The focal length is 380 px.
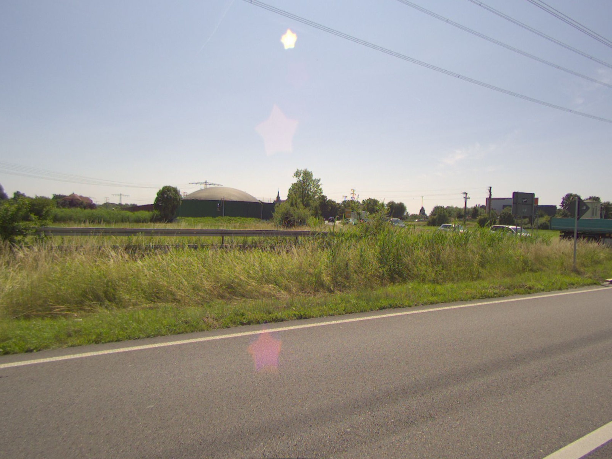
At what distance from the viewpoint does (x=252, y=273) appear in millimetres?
8960

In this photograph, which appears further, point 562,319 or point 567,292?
point 567,292

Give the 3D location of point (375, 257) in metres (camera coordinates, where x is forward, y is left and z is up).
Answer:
(11.57, -2.11, -0.83)

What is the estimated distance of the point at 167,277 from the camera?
7559mm

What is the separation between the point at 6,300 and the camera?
580 cm

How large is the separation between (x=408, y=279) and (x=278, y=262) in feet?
13.0

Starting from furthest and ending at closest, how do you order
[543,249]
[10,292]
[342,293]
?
[543,249] → [342,293] → [10,292]

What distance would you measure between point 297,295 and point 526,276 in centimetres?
740

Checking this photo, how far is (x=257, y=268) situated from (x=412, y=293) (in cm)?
363

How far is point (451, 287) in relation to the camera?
967 centimetres

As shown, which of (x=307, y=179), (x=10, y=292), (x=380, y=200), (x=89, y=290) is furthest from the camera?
(x=307, y=179)

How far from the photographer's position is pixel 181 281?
8034 mm

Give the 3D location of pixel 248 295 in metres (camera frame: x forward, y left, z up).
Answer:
(8.20, 1.28, -1.39)

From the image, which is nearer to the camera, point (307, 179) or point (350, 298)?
point (350, 298)

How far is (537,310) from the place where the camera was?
24.8ft

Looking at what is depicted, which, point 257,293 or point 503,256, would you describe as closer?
point 257,293

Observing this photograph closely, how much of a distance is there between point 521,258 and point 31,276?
650 inches

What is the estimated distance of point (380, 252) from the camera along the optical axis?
1198cm

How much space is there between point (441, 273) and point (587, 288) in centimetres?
374

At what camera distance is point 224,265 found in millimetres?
8785

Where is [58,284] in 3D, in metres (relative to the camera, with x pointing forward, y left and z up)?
(6.42, 4.37, -0.94)

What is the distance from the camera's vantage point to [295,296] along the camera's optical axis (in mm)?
8028

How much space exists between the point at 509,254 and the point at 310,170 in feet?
212
